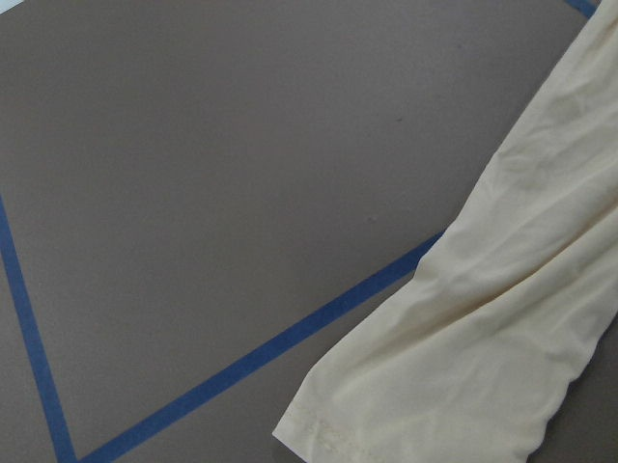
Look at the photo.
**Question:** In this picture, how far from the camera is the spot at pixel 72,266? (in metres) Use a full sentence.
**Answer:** The spot at pixel 72,266 lies at roughly 0.281 metres from the camera.

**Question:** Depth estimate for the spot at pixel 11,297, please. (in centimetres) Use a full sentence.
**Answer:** From the viewpoint of this photo, the spot at pixel 11,297 is 28.1 centimetres away.

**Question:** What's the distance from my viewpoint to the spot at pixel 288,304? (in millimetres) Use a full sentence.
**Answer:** Along the camera's viewing axis, the spot at pixel 288,304 is 245 millimetres out.

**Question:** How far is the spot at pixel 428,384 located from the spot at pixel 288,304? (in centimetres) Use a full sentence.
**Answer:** The 3D distance between the spot at pixel 428,384 and the spot at pixel 288,304 comes to 8.2 centimetres.

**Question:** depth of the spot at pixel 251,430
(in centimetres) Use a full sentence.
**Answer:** The spot at pixel 251,430 has a depth from the camera of 22.3 centimetres.

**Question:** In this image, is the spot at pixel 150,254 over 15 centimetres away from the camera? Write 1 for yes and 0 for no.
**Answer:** 1

